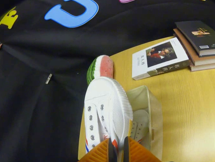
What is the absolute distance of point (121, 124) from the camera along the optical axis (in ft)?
0.42

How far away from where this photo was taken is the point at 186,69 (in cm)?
36.1

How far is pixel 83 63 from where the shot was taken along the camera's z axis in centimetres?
92.6

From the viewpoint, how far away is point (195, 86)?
29.9cm

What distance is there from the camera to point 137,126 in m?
0.32

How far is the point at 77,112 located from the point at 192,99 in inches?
39.81

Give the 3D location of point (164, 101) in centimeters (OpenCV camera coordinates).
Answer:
(22.3, 8.6, 36.3)

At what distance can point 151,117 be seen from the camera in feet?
0.69

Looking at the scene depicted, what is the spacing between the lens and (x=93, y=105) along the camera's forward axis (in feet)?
0.53

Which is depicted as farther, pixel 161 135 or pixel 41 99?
pixel 41 99

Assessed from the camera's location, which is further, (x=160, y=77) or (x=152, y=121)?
(x=160, y=77)

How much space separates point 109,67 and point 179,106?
1.400 ft

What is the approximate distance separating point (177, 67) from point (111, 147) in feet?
1.33

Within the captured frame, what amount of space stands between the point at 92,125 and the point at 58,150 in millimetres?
944

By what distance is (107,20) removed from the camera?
591 millimetres

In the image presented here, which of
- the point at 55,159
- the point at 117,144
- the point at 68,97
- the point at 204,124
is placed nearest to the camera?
the point at 117,144

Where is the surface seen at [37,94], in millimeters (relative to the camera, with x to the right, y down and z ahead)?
(-662, 110, 823)

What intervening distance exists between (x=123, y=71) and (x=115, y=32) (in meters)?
0.33

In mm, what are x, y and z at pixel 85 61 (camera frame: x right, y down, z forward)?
(-192, -203, 907)

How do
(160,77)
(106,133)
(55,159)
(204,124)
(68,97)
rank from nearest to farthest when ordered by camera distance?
(106,133), (204,124), (160,77), (55,159), (68,97)

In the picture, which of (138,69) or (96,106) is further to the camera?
(138,69)

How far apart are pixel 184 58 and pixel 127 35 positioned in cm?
47.0

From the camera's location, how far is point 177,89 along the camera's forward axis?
1.141ft
